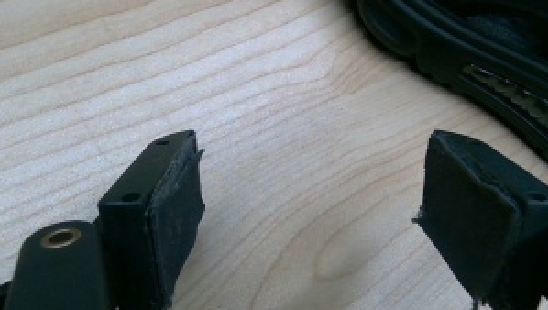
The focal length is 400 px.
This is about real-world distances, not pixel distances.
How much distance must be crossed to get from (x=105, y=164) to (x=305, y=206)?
0.060 m

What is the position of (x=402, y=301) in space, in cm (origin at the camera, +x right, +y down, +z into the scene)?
(3.7, 4.2, 11.1)

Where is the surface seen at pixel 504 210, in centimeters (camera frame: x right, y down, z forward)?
(4.2, 1.0, 7.0)

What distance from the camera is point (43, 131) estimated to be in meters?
0.117

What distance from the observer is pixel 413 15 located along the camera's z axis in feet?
0.460

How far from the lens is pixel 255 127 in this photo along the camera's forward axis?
131 millimetres

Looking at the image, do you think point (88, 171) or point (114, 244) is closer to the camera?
point (114, 244)

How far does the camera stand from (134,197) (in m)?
0.072

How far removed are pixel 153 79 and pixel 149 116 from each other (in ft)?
0.047

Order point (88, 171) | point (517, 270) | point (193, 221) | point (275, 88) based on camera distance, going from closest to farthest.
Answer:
1. point (517, 270)
2. point (193, 221)
3. point (88, 171)
4. point (275, 88)

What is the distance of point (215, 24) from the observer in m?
0.149

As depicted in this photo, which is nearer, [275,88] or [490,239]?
[490,239]

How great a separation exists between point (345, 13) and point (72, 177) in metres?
0.119

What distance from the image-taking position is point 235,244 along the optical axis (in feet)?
0.364

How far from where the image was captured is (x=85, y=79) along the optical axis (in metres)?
0.128

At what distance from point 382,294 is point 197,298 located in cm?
5.2

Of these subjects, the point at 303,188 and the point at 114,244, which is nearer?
the point at 114,244

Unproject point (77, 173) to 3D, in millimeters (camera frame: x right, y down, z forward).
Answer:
(-55, 5, 113)

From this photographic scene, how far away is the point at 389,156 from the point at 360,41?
2.06 inches

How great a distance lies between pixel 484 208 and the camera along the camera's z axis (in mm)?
76

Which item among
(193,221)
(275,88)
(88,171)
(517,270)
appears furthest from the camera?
(275,88)

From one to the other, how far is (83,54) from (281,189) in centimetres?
7.9

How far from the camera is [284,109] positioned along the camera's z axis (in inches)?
5.37
